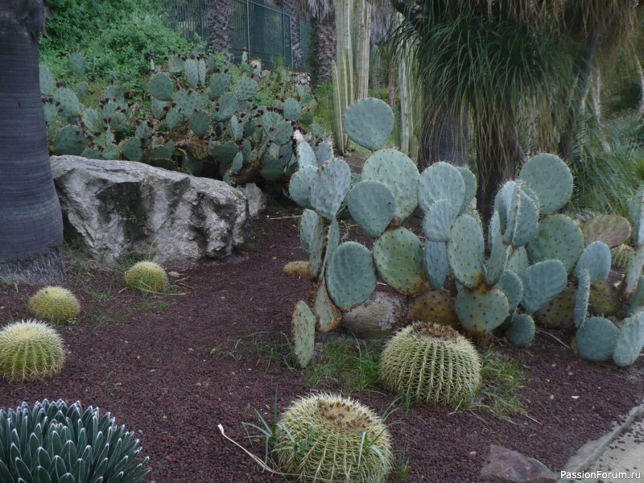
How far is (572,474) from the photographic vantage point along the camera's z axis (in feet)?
9.51

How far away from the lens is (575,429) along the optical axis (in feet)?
10.8

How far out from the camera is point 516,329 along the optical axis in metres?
4.02

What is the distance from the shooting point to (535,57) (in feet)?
16.5

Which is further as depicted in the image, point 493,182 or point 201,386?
point 493,182

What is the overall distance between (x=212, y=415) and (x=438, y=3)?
4.06 meters

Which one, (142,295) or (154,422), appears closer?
(154,422)

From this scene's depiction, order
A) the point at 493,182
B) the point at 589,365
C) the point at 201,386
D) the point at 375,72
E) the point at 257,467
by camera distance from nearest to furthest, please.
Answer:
the point at 257,467 → the point at 201,386 → the point at 589,365 → the point at 493,182 → the point at 375,72

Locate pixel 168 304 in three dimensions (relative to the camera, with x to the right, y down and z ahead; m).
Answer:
(-1.09, 0.45, 4.44)

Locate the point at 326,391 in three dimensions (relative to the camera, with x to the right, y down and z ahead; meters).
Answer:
(0.02, 0.79, 3.28)

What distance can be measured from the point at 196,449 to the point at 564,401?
6.85 feet

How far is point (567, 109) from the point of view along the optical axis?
5.31 m

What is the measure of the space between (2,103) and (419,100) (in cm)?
375

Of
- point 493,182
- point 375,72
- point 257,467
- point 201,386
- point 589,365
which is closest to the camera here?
point 257,467

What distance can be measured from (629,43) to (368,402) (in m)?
4.09

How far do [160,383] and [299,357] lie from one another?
74 cm

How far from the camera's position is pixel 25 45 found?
4.09 m

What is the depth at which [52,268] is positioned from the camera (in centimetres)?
447

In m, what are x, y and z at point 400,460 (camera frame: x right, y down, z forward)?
(0.35, 0.99, 2.82)

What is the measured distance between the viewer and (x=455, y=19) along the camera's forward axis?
5.25 metres

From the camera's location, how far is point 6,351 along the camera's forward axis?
121 inches

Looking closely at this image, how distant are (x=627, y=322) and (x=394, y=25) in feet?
13.2

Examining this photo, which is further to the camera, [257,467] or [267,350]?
[267,350]
